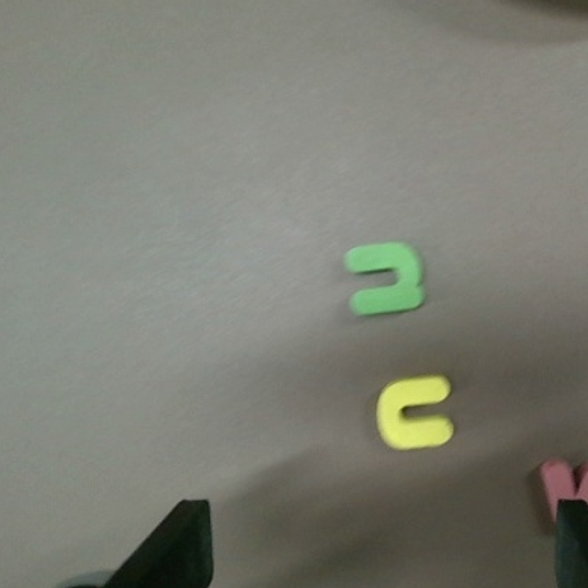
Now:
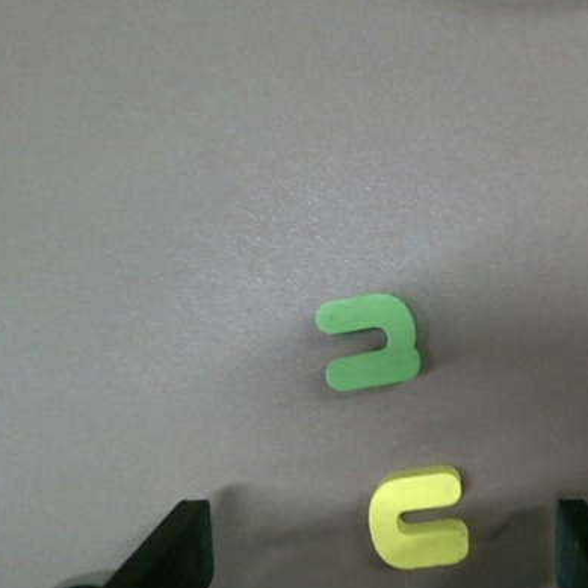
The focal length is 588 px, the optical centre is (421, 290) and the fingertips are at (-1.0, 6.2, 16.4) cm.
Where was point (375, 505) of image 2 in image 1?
[382, 401]
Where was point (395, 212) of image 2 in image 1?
[405, 184]
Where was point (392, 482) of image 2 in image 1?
[396, 384]
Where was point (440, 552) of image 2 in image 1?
[430, 437]
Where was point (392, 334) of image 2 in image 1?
[402, 274]
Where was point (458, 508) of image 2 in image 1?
[446, 405]
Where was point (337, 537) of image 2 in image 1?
[351, 427]
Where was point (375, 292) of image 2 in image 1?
[390, 242]
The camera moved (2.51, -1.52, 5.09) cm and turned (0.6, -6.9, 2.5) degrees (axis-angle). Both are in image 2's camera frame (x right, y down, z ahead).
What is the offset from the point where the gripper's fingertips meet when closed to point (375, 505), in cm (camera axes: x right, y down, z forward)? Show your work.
Match in image 1: (382, 401)
Lens distortion: small
Without the rotation = (382, 401) rotated by (-0.6, 6.9, -2.5) degrees = (458, 407)
Parallax in y = 407 - 505 = -98 px
Pixels from centre = 407 - 290 = 117 px
Depth = (focal length * move down - pixels from centre * move ahead) / parallax = (588 * (-1.52) - 117 * 5.09) / (-98) = (-893.76 - 595.53) / (-98) = -1489.29 / (-98) = 15.2 cm
Right of the camera = (x - centre x) * depth / focal length = (375 - 421) * 15.2 / 588 = -1.2 cm
Down from the camera = (y - centre y) * depth / focal length = (505 - 290) * 15.2 / 588 = 5.6 cm
Offset = (right, down, depth) - fingertips = (-1.2, 5.6, 15.2) - (-1.0, 6.2, 16.4) = (-0.2, -0.6, -1.2) cm
Is that point where the fingertips would close? yes
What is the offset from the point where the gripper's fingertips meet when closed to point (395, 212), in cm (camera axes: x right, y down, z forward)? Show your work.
Match in image 1: (405, 184)
Lens distortion: small
Without the rotation = (405, 184) rotated by (-0.6, 6.9, -2.5) degrees = (471, 189)
Parallax in x = 471 - 395 = 76 px
Pixels from centre = 471 - 421 = 50 px
Depth = (focal length * move right - pixels from centre * move ahead) / parallax = (588 * 2.51 - 50 * 5.09) / 76 = (1475.88 - 254.5) / 76 = 1221.38 / 76 = 16.1 cm
Right of the camera = (x - centre x) * depth / focal length = (395 - 421) * 16.1 / 588 = -0.7 cm
Down from the camera = (y - centre y) * depth / focal length = (212 - 290) * 16.1 / 588 = -2.1 cm
Offset = (right, down, depth) - fingertips = (-0.7, -2.1, 16.1) - (-1.0, 6.2, 16.4) = (0.3, -8.3, -0.3) cm
Is that point where the fingertips would close? no
